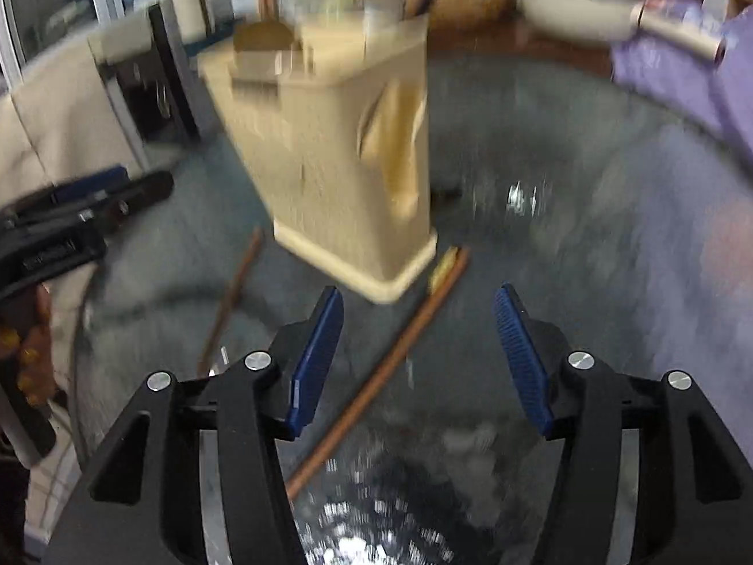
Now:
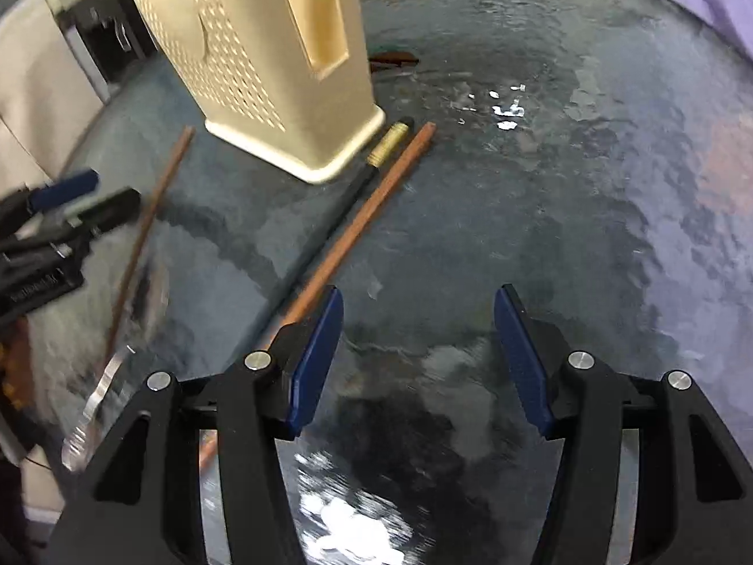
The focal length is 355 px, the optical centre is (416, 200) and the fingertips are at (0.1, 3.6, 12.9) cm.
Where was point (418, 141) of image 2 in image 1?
[462, 261]
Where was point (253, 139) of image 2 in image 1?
[323, 257]
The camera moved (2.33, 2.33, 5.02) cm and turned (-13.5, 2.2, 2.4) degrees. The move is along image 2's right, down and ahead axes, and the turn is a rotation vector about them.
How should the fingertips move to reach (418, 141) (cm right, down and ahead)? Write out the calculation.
In image 1: (462, 261)
Lens distortion: too large to triangulate
Depth: about 18.9 cm
Right of the camera = (x - centre x) * depth / focal length = (418 - 416) * 18.9 / 355 = 0.1 cm
Down from the camera = (y - centre y) * depth / focal length = (141 - 200) * 18.9 / 355 = -3.1 cm
From the fingertips = (right, down, depth) - fingertips = (0.1, -3.1, 18.9) - (0.1, 3.6, 12.9) = (0.0, -6.7, 6.0) cm
Between the fingers? no
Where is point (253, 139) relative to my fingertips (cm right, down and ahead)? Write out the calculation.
In image 1: (323, 257)
Lens distortion: too large to triangulate
Depth: about 19.9 cm
Right of the camera: about -10.0 cm
Down from the camera: about -3.7 cm
From the fingertips = (right, down, depth) - fingertips = (-10.0, -3.7, 19.9) - (0.1, 3.6, 12.9) = (-10.1, -7.3, 7.0) cm
Between the fingers? no
